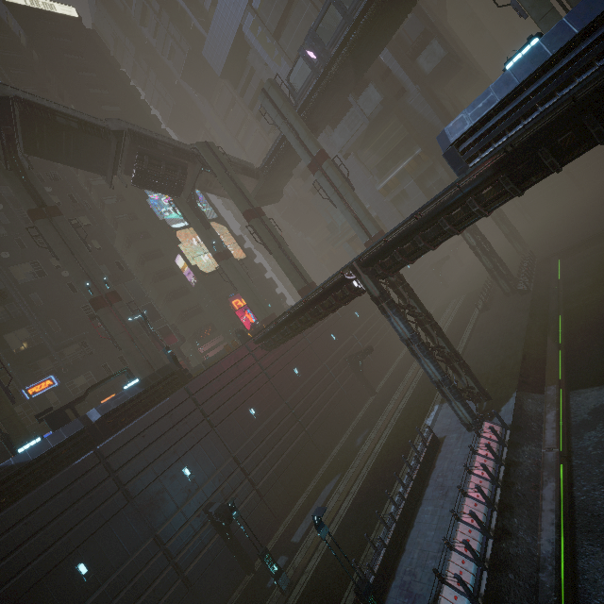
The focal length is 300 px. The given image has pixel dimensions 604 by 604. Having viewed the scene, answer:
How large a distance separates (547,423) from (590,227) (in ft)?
104

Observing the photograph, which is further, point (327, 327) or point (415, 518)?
point (327, 327)

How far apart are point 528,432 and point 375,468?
9.30m

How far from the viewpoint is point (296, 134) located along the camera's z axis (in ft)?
91.0

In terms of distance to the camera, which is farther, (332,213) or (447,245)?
(447,245)

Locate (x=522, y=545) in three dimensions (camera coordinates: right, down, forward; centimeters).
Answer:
(843, 933, 1155)

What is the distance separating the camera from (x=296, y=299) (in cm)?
7438

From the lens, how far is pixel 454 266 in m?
59.5

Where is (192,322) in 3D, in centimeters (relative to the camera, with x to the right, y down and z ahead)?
(-1383, 255, 3800)

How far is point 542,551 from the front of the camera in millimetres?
10633

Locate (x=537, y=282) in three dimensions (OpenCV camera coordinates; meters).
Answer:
(24.38, -2.00, 31.27)

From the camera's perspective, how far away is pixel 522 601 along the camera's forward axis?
1016 centimetres

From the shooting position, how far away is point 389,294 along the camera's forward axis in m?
17.3

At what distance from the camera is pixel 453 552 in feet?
37.3

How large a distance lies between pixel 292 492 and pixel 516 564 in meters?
15.4

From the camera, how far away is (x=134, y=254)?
38906 millimetres

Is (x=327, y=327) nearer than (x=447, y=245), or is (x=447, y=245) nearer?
(x=327, y=327)

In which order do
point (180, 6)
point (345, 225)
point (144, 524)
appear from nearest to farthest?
point (144, 524), point (345, 225), point (180, 6)

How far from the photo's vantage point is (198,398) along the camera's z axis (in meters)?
21.8

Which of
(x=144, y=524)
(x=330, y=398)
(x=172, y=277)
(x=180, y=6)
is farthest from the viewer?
(x=180, y=6)

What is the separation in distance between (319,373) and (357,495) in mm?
11477

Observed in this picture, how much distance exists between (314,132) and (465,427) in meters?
29.0

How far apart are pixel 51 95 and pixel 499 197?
55.3m
